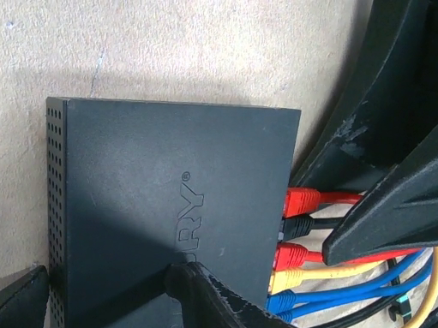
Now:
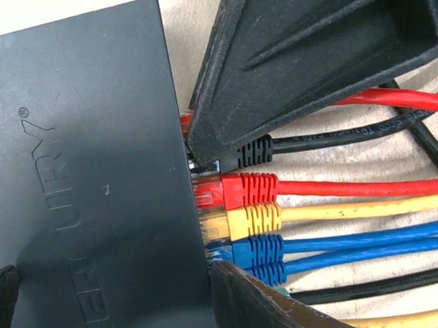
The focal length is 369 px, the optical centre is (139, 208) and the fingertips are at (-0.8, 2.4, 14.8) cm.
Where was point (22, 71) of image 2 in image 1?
[198, 141]
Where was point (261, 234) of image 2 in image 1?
[287, 289]
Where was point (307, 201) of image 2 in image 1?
[317, 266]
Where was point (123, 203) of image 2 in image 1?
[230, 262]
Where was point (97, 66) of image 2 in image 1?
[250, 151]
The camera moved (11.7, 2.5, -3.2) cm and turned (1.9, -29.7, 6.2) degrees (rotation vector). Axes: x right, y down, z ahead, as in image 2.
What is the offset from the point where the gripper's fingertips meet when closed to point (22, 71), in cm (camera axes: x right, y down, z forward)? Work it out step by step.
In image 1: (198, 141)
Lens distortion: small
Without the rotation = (198, 141) rotated by (-1.9, 29.7, -6.2) degrees = (423, 119)
Shift in x = 423 − 22 = 401 px
Pixels from centre = 423 − 139 = 284 px
Depth = (focal length × move right − pixels from centre × move ahead) ÷ shift = (369 × 11.7 − 284 × (-3.2)) ÷ 401 = (4317.3 − (-908.8)) ÷ 401 = 5226.1 ÷ 401 = 13.0 cm
Right of the camera = (x − centre x) × depth ÷ focal length = (22 − 139) × 13.0 ÷ 369 = -4.1 cm
Down from the camera = (y − centre y) × depth ÷ focal length = (71 − 208) × 13.0 ÷ 369 = -4.8 cm
Offset = (right, down, depth) − fingertips = (-4.1, -4.8, 13.0) − (-0.8, 2.4, 14.8) = (-3.3, -7.2, -1.8) cm
Is that point where the fingertips would close? no
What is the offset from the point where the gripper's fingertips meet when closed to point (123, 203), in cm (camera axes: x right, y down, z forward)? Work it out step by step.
In image 1: (230, 262)
Lens distortion: small
Without the rotation = (230, 262) rotated by (-1.9, 29.7, -6.2) degrees = (500, 269)
Shift in x = 500 − 123 = 377 px
Pixels from centre = 500 − 139 = 361 px
Depth = (focal length × move right − pixels from centre × move ahead) ÷ shift = (369 × 11.7 − 361 × (-3.2)) ÷ 377 = (4317.3 − (-1155.2)) ÷ 377 = 5472.5 ÷ 377 = 14.5 cm
Right of the camera = (x − centre x) × depth ÷ focal length = (123 − 139) × 14.5 ÷ 369 = -0.6 cm
Down from the camera = (y − centre y) × depth ÷ focal length = (203 − 208) × 14.5 ÷ 369 = -0.2 cm
Offset = (right, down, depth) − fingertips = (-0.6, -0.2, 14.5) − (-0.8, 2.4, 14.8) = (0.2, -2.6, -0.3) cm
Is that point where the fingertips would close? no
